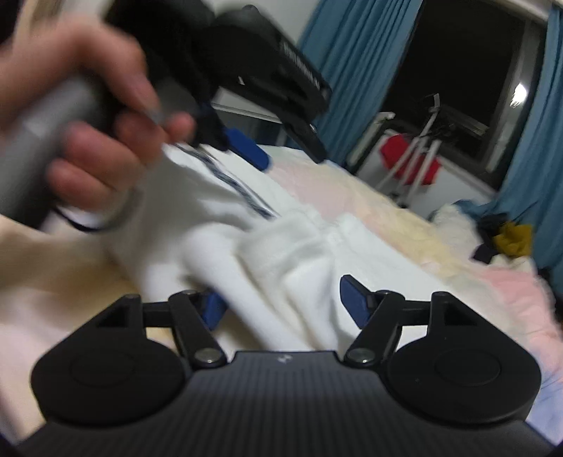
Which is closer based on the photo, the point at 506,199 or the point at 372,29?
the point at 506,199

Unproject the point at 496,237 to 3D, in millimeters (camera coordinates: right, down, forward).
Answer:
(1073, 58, 1020)

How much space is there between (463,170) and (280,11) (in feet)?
6.311

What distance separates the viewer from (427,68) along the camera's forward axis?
1.536 metres

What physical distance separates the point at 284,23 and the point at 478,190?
79.45 inches

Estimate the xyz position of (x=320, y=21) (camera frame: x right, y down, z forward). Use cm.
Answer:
(28.3, -174.7, 169.7)

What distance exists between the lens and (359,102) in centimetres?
169.4

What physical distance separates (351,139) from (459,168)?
0.813 meters

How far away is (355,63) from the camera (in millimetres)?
1658

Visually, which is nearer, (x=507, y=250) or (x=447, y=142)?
(x=507, y=250)

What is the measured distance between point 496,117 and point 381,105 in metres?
0.925

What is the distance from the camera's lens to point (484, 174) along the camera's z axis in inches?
56.19

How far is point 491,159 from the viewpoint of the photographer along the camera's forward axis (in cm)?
138.1

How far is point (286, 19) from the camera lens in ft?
5.659

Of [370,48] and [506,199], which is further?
[370,48]

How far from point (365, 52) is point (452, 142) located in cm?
93.1

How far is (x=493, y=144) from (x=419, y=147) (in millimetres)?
710

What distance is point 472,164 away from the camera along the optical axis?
147.3 centimetres

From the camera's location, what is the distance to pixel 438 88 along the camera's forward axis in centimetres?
152.4

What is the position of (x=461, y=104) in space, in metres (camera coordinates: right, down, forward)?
(1.286, -0.905, 1.453)

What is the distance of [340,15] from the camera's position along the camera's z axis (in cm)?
160.9
